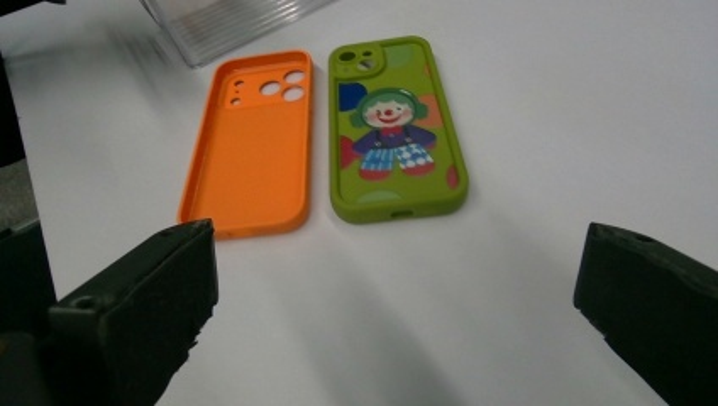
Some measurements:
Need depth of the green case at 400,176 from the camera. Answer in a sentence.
In camera coordinates, the green case at 400,176 has a depth of 0.203m.
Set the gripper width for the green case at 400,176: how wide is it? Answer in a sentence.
In reality, the green case at 400,176 is 0.072m wide.
